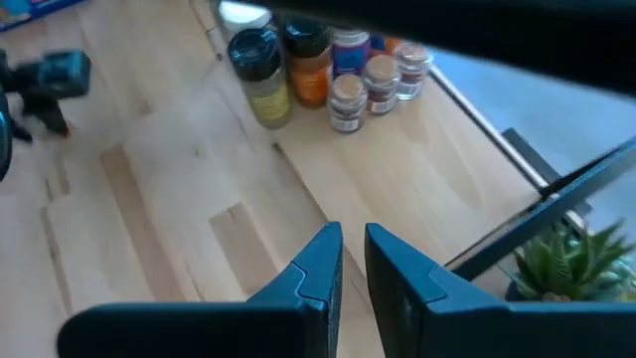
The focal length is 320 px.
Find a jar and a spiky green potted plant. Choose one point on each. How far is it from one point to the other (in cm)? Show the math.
Jar: pixel (252, 48), depth ~ 27.8 cm
Spiky green potted plant: pixel (572, 268), depth ~ 25.7 cm
Difference in the image plane ~ 32.0 cm
Depth difference = 27.8 - 25.7 = 2.1 cm
Total distance = sqrt(difference in the image plane**2 + depth difference**2) = sqrt(32.0**2 + 2.1**2) = 32.1 cm
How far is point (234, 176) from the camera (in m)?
0.397
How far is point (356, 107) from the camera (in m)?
0.320
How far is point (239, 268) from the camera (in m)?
0.357
